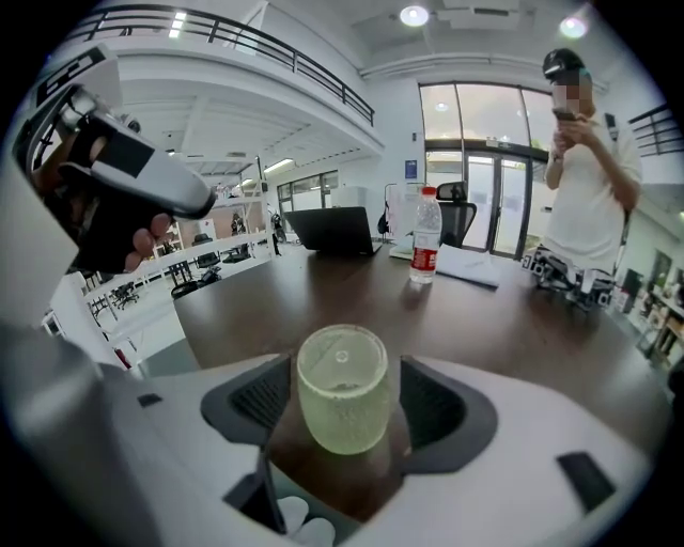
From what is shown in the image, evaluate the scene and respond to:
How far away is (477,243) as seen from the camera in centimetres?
315.5

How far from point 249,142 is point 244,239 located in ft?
8.48

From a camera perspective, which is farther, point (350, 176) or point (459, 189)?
point (350, 176)

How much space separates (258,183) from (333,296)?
180.5 centimetres

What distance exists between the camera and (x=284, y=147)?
2.86 metres

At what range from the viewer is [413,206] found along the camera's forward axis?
3.17 m

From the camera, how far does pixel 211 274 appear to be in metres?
1.40

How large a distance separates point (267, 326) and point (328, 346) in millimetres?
201

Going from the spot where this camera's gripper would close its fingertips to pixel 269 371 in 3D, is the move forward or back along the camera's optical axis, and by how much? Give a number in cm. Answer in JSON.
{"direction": "back", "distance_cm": 3.8}

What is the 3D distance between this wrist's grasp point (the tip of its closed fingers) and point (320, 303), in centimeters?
21.4

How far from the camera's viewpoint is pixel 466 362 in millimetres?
161

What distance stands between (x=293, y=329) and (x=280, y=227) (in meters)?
4.36

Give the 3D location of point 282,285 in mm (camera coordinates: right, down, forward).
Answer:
(-158, 24, 402)

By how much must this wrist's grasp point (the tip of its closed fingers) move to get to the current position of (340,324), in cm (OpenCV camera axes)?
(0.1, 2.5, 14.9)

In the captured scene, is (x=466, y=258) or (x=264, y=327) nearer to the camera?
(x=264, y=327)

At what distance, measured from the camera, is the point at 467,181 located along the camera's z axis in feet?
9.22

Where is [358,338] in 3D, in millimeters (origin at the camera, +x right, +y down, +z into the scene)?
(10, 41, 101)

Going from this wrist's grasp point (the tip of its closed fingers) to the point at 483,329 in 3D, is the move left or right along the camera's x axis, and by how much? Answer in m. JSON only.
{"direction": "right", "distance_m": 0.235}

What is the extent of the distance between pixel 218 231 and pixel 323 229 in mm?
5470

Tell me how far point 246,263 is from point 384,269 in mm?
2154

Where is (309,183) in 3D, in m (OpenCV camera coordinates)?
(-1.125, -3.058, 4.778)

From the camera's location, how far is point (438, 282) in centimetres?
37.0

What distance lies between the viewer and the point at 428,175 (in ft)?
10.53

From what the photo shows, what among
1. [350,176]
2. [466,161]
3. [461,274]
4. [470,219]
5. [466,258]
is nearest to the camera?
[461,274]

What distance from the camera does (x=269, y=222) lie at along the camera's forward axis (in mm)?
1691

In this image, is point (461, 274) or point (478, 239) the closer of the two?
point (461, 274)

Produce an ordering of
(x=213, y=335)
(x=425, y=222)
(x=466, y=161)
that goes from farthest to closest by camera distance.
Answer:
(x=466, y=161) → (x=425, y=222) → (x=213, y=335)
